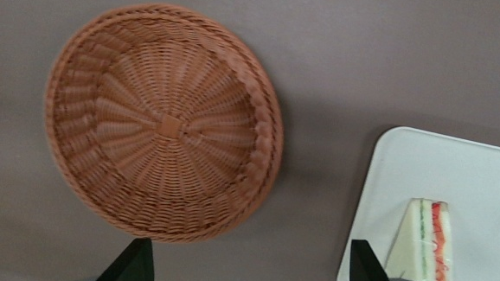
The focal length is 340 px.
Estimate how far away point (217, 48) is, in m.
0.397
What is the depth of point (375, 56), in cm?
41.3
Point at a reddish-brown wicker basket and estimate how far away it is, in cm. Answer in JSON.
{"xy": [164, 125], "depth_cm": 43.5}
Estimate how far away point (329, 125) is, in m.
0.438
